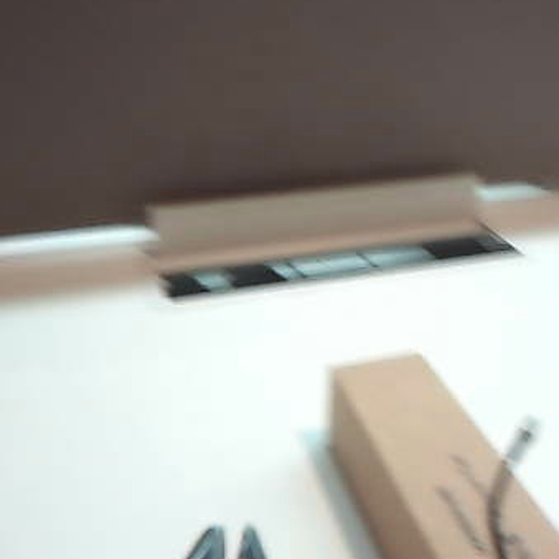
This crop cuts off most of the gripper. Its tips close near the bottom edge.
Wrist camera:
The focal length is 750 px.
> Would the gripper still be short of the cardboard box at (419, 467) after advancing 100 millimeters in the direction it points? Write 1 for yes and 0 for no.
1
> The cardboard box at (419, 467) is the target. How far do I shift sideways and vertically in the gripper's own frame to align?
0.070 meters to the right and 0.220 meters down
